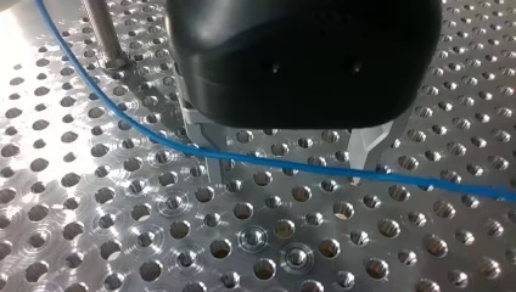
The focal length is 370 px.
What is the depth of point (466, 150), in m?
0.188
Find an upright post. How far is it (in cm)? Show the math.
Location: (100, 27)
Endpoints: (96, 36), (114, 30)
Size in pixels = √((114 - 96)² + (36 - 30)²) = 19 px
Physical size ≈ 1.1 cm
Distance = focal length × physical size / size in pixels = 370 × 1.1 / 19 = 21.4 cm
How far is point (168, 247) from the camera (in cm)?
15.4
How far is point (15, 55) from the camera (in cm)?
23.5
